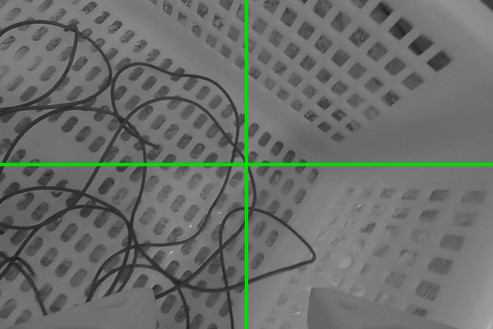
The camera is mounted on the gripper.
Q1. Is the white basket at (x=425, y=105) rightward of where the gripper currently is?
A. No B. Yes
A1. B.

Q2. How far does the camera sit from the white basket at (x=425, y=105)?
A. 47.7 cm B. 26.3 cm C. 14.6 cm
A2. C.

